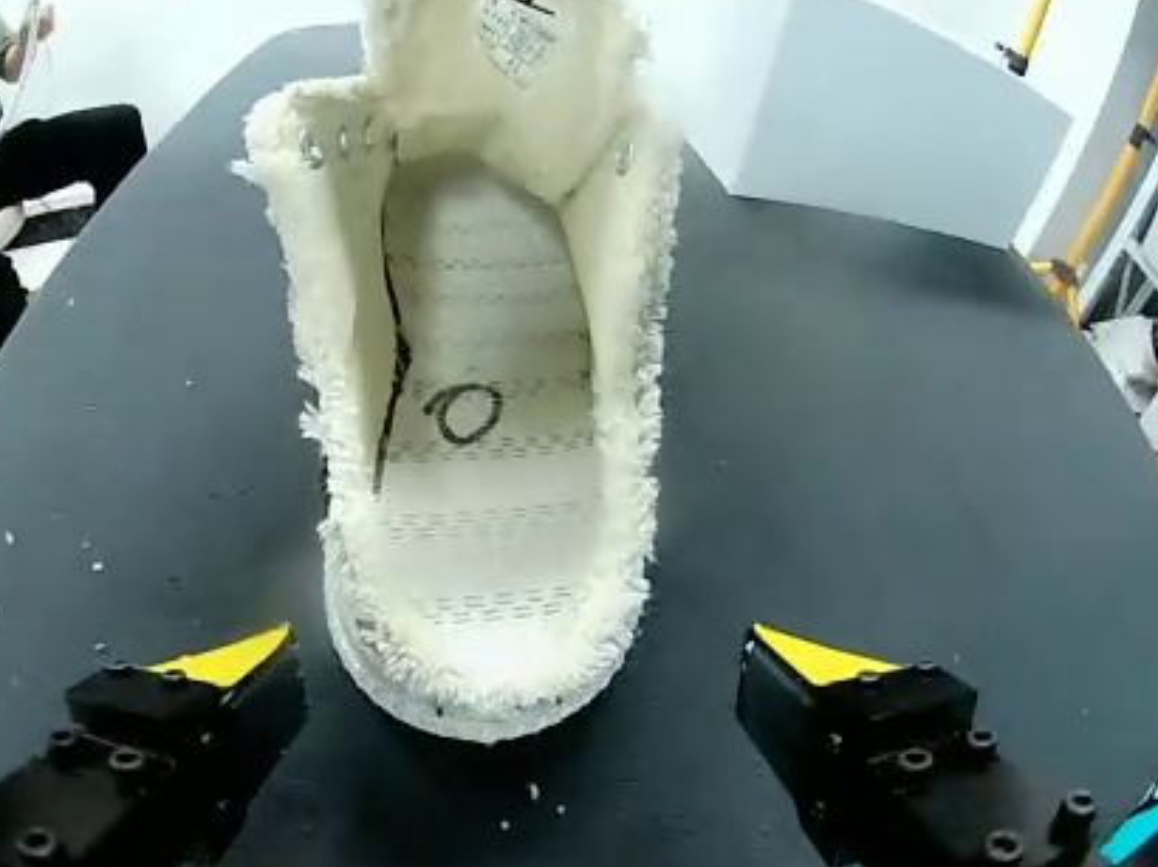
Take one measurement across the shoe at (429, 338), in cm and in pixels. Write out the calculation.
Actual span ≈ 7.8 cm
Opposite edges: (302, 363), (665, 292)
Span in the image = √((665 - 302)² + (363 - 292)²) = 370 px
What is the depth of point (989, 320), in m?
0.284
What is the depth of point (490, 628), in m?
0.135
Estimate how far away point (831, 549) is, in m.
0.172
